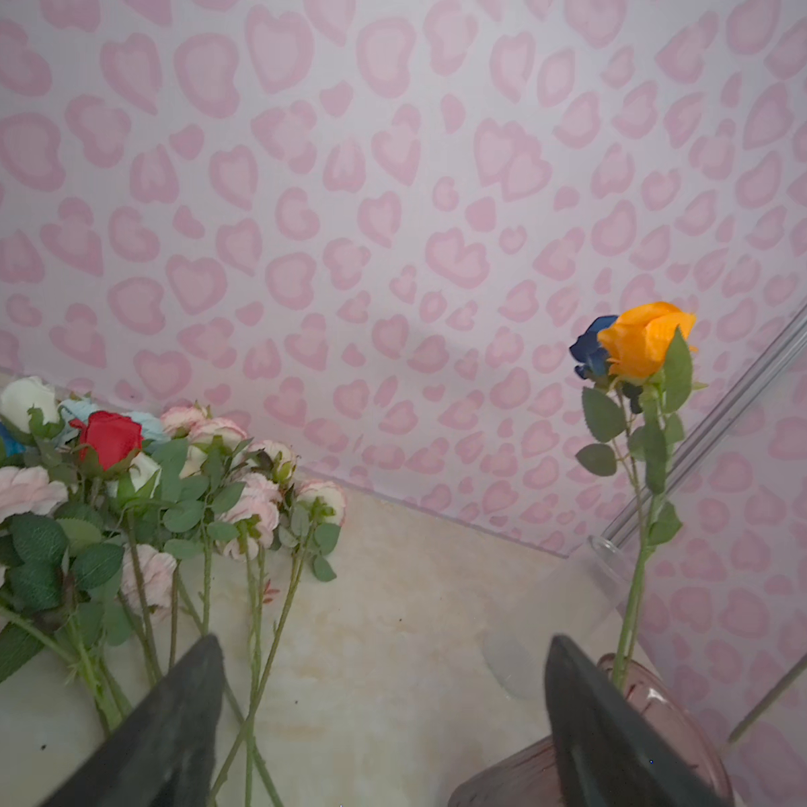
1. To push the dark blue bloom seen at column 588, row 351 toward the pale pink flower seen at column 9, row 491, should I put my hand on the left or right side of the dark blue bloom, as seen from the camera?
right
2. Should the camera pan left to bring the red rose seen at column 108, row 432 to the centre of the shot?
yes
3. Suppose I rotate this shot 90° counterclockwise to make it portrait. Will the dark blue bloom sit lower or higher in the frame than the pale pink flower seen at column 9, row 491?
higher
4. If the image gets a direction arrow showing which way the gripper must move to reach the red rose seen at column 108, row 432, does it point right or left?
left
